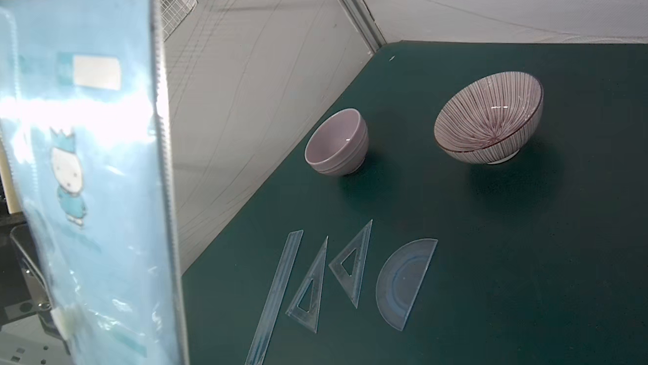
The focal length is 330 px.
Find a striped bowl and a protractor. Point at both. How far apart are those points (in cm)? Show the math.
Striped bowl: at (489, 120), depth ≈ 40.7 cm
Protractor: at (407, 283), depth ≈ 37.7 cm
Offset across the image ≈ 21.1 cm
Depth offset = 40.7 - 37.7 = 3.0 cm
Distance = √(offset across the image² + depth offset²) = √(21.1² + 3.0²) = 21.3 cm
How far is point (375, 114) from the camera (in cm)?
63.3
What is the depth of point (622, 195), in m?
0.293
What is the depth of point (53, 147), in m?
0.114
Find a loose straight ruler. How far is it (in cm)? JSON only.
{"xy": [274, 298], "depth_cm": 50.7}
